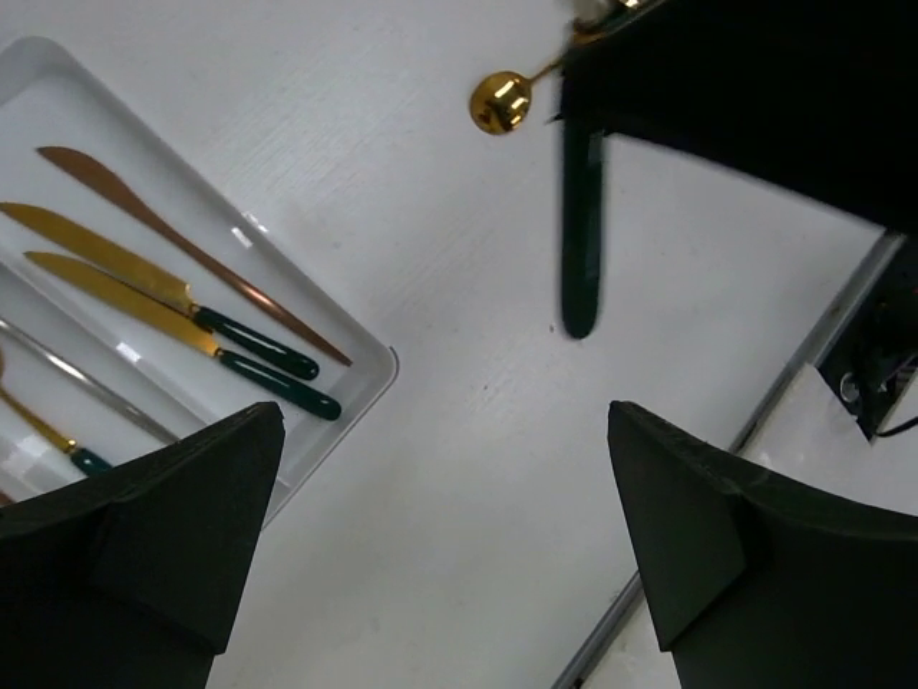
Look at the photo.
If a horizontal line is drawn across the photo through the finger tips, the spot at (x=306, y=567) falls below it.
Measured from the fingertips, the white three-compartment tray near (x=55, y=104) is 0.319 m away.
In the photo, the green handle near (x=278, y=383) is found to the left of the gripper.
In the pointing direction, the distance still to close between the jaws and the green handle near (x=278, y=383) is 0.126 m.
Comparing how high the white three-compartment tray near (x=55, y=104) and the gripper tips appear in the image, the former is higher.
